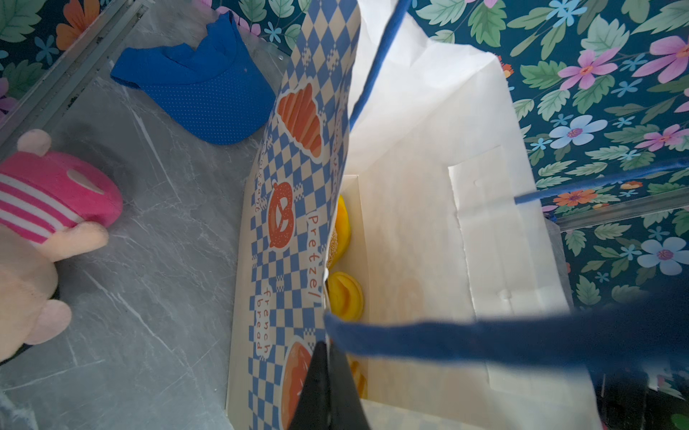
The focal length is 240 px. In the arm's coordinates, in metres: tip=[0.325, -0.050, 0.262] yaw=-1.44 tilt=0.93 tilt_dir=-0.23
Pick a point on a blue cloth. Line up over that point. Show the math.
Blue cloth: pixel (209, 87)
Where the gripper would land: (292, 344)
Gap right in the picture ≈ -0.092 m
Gap up in the picture ≈ 0.299 m
Picture right, in the arm's axes = (cos(yaw), sin(yaw)) = (cos(-1.44), sin(-1.44)) = (0.130, -0.991)
Picture up, in the arm's axes = (-sin(yaw), cos(yaw)) = (0.991, 0.130)
Move = gap right * picture right + gap up * picture up = -0.092 * (0.130, -0.991) + 0.299 * (0.991, 0.130) = (0.284, 0.130) m
Target = tip + move = (0.325, -0.050) + (0.284, 0.130) = (0.609, 0.080) m
Length of the move = sqrt(0.284^2 + 0.130^2) = 0.312 m
Already lined up (within 0.02 m)? 0.312 >= 0.02, so no
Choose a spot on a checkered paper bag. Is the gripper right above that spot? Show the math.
Checkered paper bag: pixel (429, 181)
Where the gripper would land: (292, 344)
Gap right in the picture ≈ 0.118 m
Gap up in the picture ≈ 0.121 m
Picture right, in the arm's axes = (cos(yaw), sin(yaw)) = (cos(-1.44), sin(-1.44)) = (0.130, -0.991)
Picture up, in the arm's axes = (-sin(yaw), cos(yaw)) = (0.991, 0.130)
Move = gap right * picture right + gap up * picture up = 0.118 * (0.130, -0.991) + 0.121 * (0.991, 0.130) = (0.135, -0.101) m
Target = tip + move = (0.325, -0.050) + (0.135, -0.101) = (0.460, -0.151) m
Length of the move = sqrt(0.135^2 + (-0.101)^2) = 0.169 m
Lined up (within 0.02 m)? 0.169 >= 0.02, so no
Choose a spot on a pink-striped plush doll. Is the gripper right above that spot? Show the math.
Pink-striped plush doll: pixel (61, 202)
Where the gripper would land: (292, 344)
Gap right in the picture ≈ -0.179 m
Gap up in the picture ≈ 0.104 m
Picture right, in the arm's axes = (cos(yaw), sin(yaw)) = (cos(-1.44), sin(-1.44)) = (0.130, -0.991)
Picture up, in the arm's axes = (-sin(yaw), cos(yaw)) = (0.991, 0.130)
Move = gap right * picture right + gap up * picture up = -0.179 * (0.130, -0.991) + 0.104 * (0.991, 0.130) = (0.080, 0.191) m
Target = tip + move = (0.325, -0.050) + (0.080, 0.191) = (0.405, 0.141) m
Length of the move = sqrt(0.080^2 + 0.191^2) = 0.207 m
Lined up (within 0.02 m)? 0.207 >= 0.02, so no
